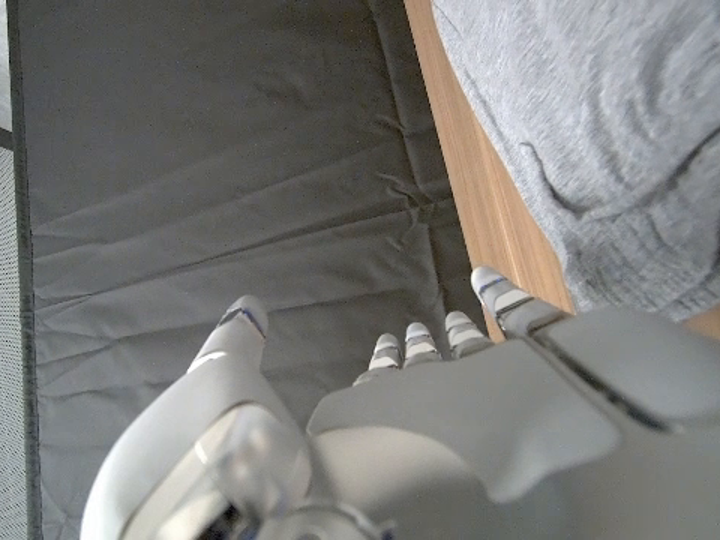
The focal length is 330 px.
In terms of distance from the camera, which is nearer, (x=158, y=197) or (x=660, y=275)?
(x=660, y=275)

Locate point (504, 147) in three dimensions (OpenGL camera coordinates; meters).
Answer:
(0.087, 0.068, -0.219)

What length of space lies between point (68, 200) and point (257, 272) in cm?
43.2

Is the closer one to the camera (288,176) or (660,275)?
(660,275)

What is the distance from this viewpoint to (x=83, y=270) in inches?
22.70

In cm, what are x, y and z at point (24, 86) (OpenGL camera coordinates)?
(-72.9, 36.8, -65.6)

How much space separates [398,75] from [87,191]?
610 millimetres

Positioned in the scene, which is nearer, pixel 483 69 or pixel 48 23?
pixel 483 69

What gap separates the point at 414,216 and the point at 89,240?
1.982ft

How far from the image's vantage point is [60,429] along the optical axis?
54.1 cm

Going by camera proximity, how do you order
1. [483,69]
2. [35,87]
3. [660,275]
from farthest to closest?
[35,87]
[483,69]
[660,275]

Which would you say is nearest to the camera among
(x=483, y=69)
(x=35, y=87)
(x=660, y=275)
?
(x=660, y=275)

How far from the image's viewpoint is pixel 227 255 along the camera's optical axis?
54.9cm

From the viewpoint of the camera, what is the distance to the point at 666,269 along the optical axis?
0.14m

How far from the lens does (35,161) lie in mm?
625

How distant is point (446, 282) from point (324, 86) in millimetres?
362

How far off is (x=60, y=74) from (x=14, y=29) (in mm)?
190

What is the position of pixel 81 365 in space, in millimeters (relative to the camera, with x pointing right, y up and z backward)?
(-517, -162, -552)

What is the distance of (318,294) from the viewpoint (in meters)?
0.53

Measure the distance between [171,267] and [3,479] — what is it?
73.6 centimetres

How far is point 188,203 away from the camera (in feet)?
1.87

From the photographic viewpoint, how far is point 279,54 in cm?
59.1

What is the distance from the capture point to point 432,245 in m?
0.52
